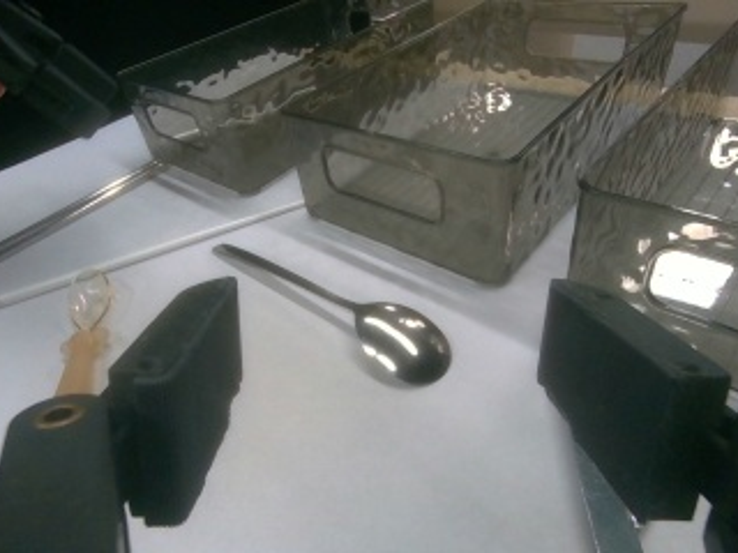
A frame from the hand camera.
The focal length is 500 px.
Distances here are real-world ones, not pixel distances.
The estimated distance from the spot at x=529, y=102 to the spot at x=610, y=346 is 41.3 cm.
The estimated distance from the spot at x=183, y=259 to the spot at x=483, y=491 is 23.6 cm.
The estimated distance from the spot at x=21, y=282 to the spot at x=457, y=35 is 38.4 cm.
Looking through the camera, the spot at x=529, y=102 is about 44.5 cm away.
